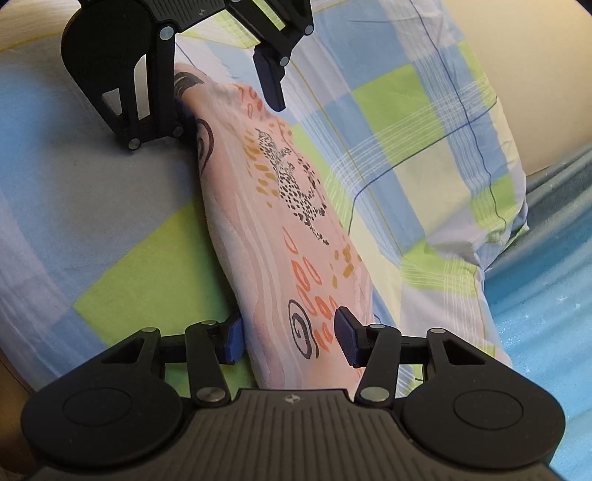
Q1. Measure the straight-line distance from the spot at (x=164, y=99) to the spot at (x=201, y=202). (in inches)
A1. 2.7 in.

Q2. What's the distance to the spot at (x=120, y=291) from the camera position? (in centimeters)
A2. 10.6 cm.

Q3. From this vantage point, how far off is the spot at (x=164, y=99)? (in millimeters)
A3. 115 mm.

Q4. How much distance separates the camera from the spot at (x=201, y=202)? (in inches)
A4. 6.5 in.

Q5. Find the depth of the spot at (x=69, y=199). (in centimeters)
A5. 9.6 cm.

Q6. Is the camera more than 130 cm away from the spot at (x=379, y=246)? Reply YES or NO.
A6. NO.

